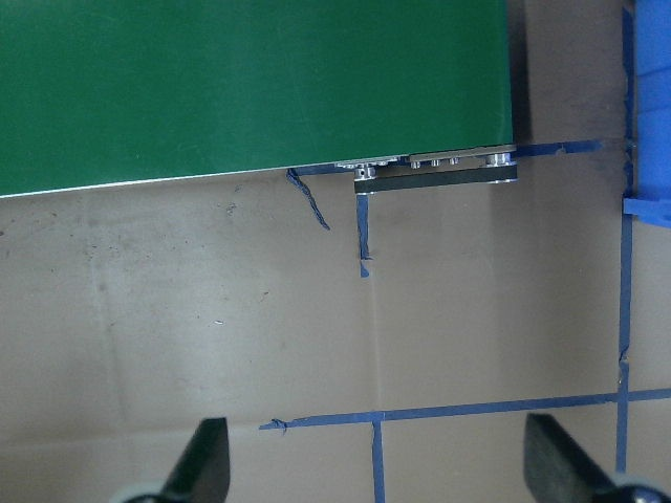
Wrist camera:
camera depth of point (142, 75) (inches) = 14.0
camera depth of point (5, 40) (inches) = 13.8
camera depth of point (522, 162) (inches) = 17.1
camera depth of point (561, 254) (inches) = 17.6
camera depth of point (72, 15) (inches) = 13.7
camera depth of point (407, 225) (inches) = 17.4
